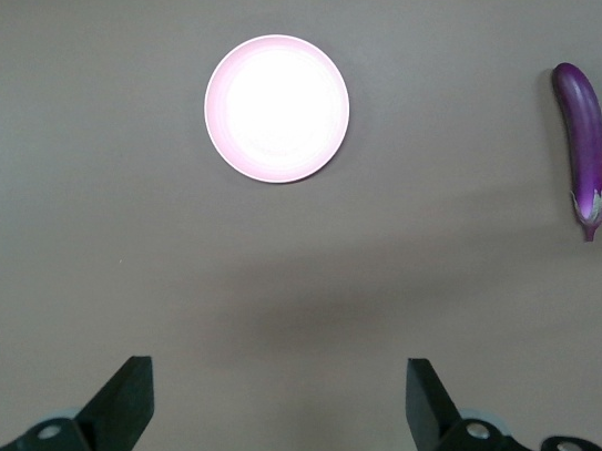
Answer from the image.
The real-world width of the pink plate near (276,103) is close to 0.197 metres.
